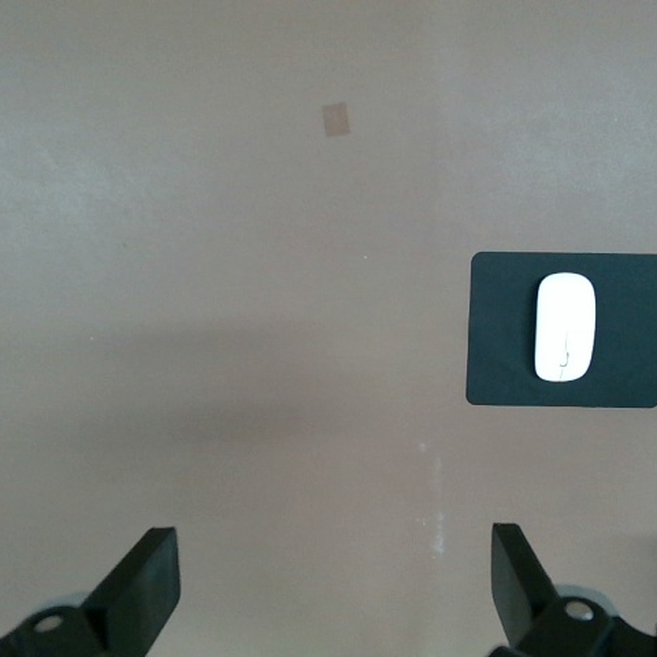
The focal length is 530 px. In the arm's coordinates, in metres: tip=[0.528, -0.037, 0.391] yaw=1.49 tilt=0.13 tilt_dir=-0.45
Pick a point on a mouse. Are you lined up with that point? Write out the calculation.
Mouse: pixel (565, 294)
Going straight down, the gripper lands at: (378, 315)
Gap right in the picture ≈ 0.188 m
Gap up in the picture ≈ 0.021 m
Picture right, in the arm's axes = (cos(yaw), sin(yaw)) = (cos(1.49), sin(1.49)) = (0.081, 0.997)
Picture up, in the arm's axes = (-sin(yaw), cos(yaw)) = (-0.997, 0.081)
Move = gap right × picture right + gap up × picture up = 0.188 × (0.081, 0.997) + 0.021 × (-0.997, 0.081) = (-0.006, 0.189) m
New position = tip + move = (0.528, -0.037) + (-0.006, 0.189) = (0.522, 0.152) m
Distance to move = √((-0.006)² + 0.189²) = 0.189 m
Lined up (within 0.02 m)? 0.189 ≥ 0.02, so no
